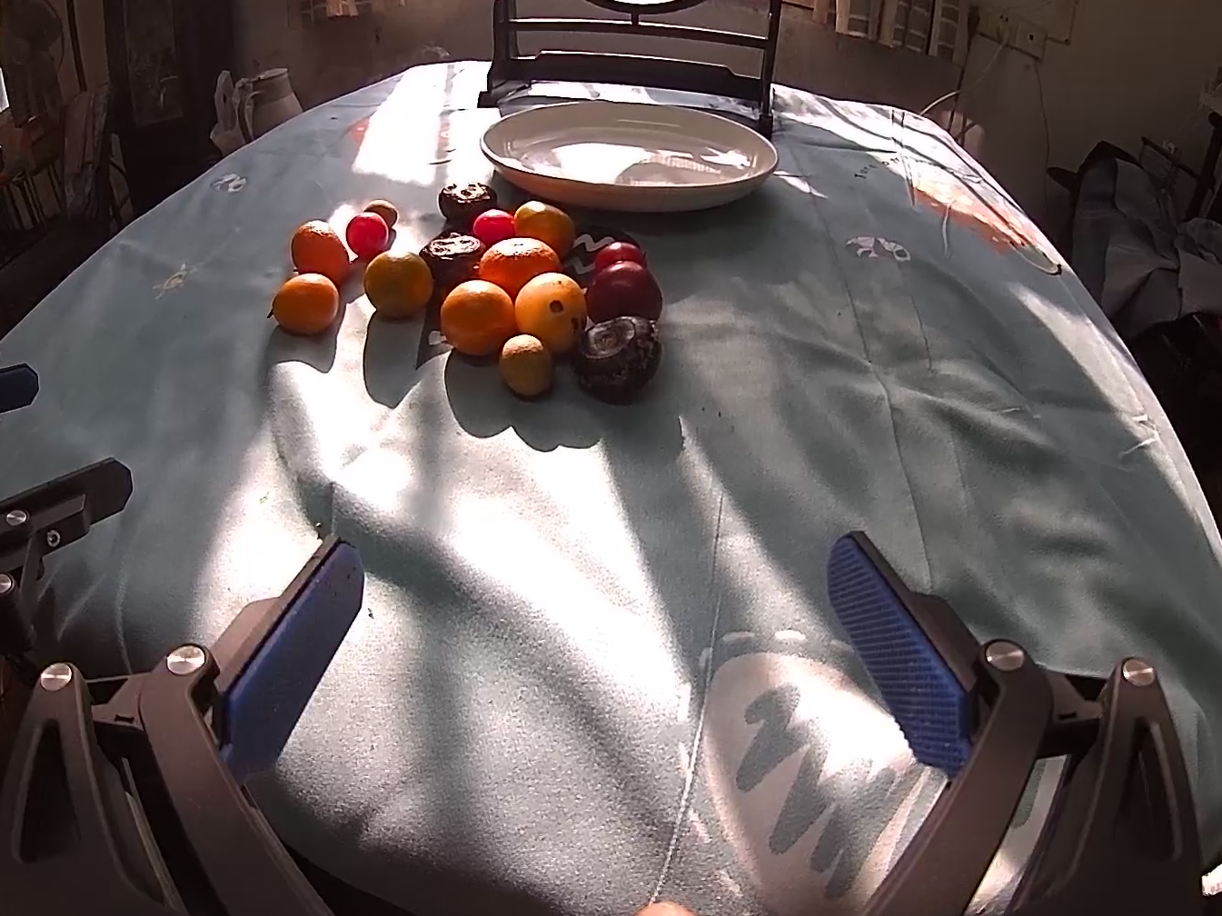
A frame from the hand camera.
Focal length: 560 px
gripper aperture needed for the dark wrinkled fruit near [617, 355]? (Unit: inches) Around 1.6 inches
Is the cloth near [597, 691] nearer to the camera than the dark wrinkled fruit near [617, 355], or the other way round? The cloth
